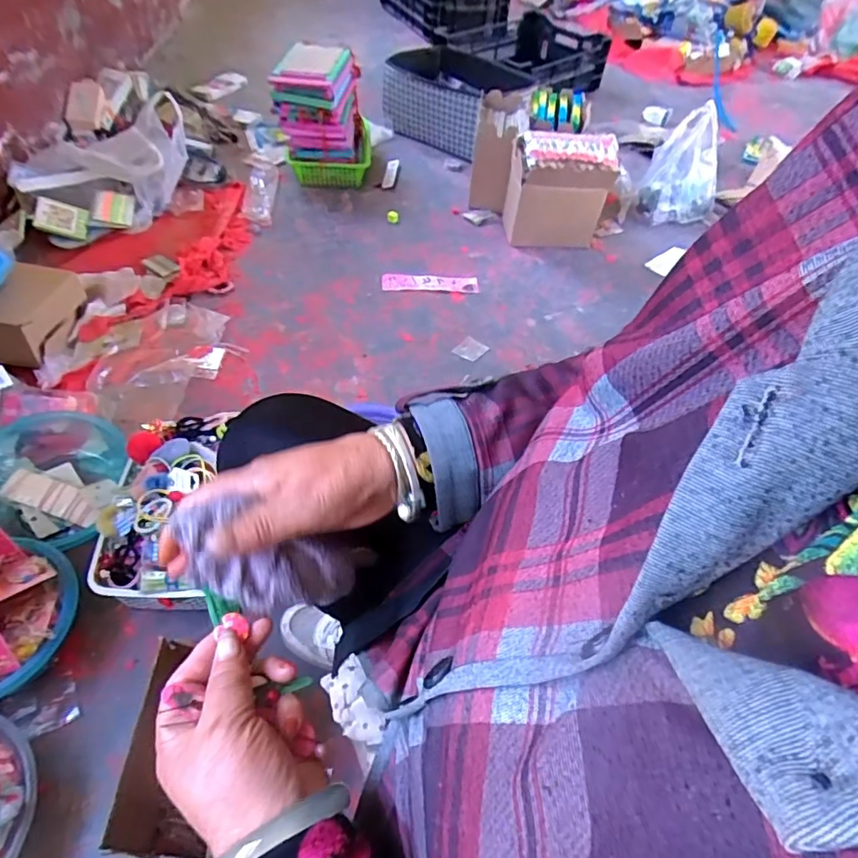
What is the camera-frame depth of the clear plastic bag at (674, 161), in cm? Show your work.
Edges: (692, 110), (686, 224)
True size parallel to the image plane ≈ 32.7 cm
Size in the image = √((692 − 686)² + (224 − 110)²) = 114 px
Focal length ≈ 540 px
Distance = focal length × true size ÷ size in the image = 540 × 32.7 ÷ 114 = 154.9 cm
